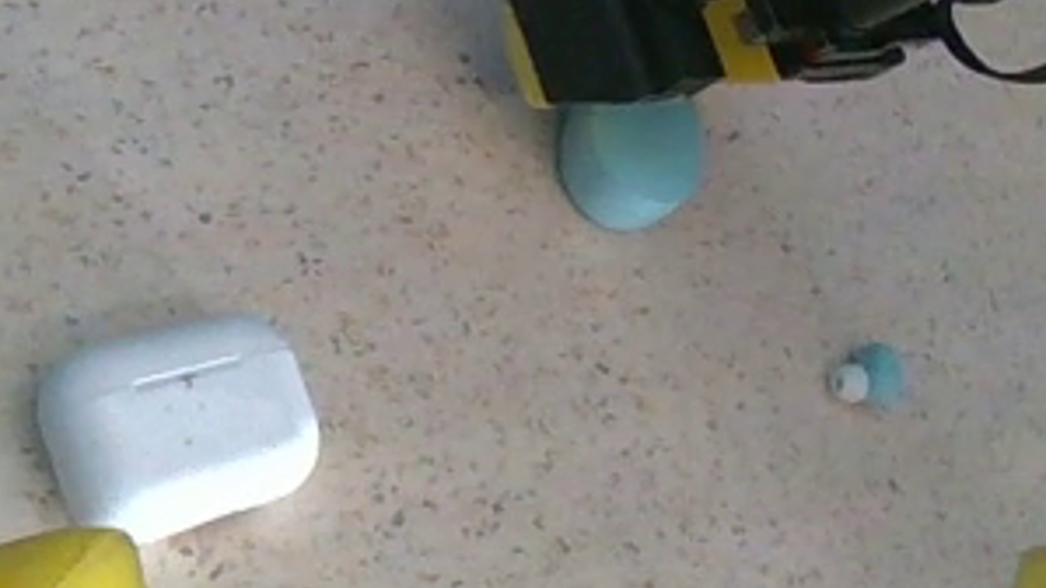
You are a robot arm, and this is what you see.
Question: Please work out how wide the white charging case is.
(A) 3.3 cm
(B) 5.6 cm
Answer: B

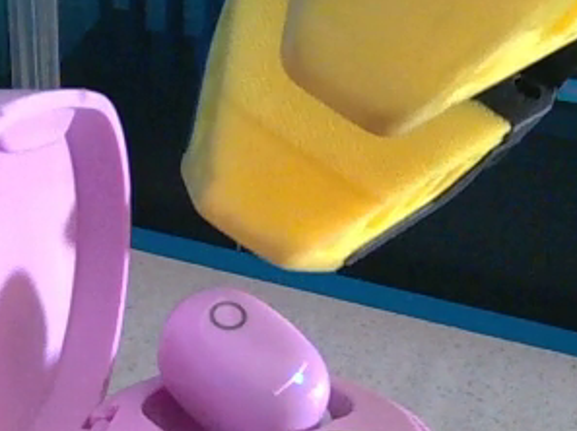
Question: Please work out how wide the light purple earbud is.
Answer: 2.0 cm

